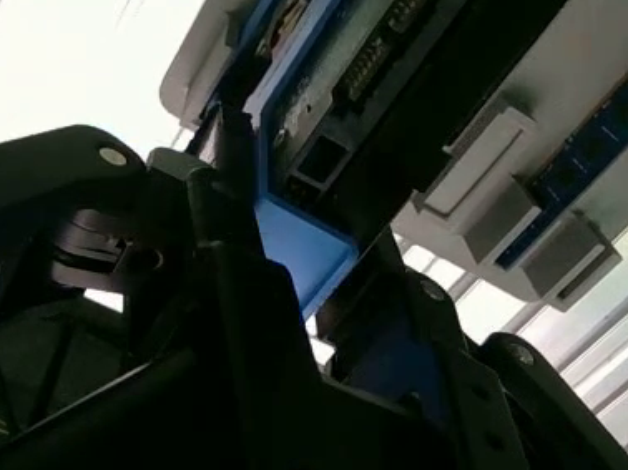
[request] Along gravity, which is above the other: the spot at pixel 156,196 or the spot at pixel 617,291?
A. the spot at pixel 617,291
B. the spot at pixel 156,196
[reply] B.
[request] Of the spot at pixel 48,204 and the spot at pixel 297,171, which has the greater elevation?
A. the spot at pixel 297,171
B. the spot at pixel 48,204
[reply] B.
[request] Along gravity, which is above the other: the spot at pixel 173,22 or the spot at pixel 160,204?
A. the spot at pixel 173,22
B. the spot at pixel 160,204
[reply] B.
